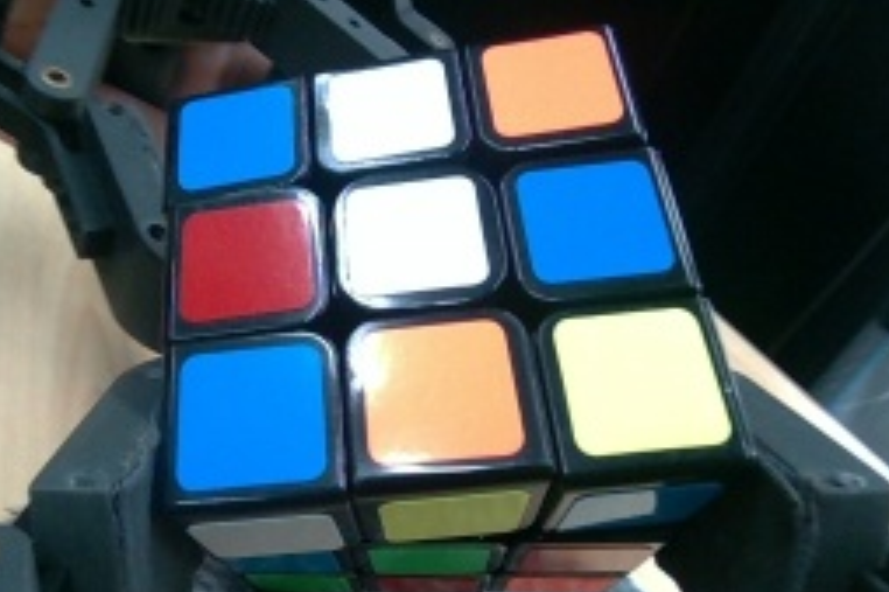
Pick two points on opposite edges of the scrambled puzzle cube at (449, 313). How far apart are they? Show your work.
Real size ≈ 5.7 cm
Opposite edges: (169, 313), (708, 313)
Size in pixels = 708 − 169 = 539 px
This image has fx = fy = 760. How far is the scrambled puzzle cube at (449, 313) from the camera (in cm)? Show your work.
Depth = focal length × real size ÷ size in pixels = 760 × 5.7 ÷ 539 = 8.0 cm
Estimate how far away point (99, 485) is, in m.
0.067
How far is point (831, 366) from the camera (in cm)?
132.3
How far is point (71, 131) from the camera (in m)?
0.142
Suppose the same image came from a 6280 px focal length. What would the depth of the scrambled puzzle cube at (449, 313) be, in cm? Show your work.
Depth = focal length × real size ÷ size in pixels = 6280 × 5.7 ÷ 539 = 66.4 cm
